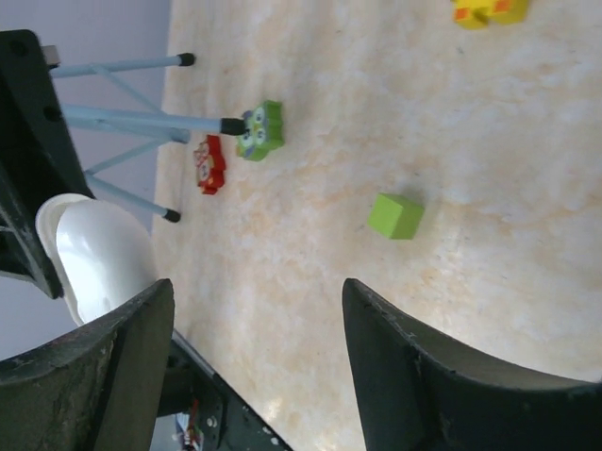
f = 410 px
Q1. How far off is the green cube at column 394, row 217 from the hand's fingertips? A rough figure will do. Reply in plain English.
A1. 0.16 m.

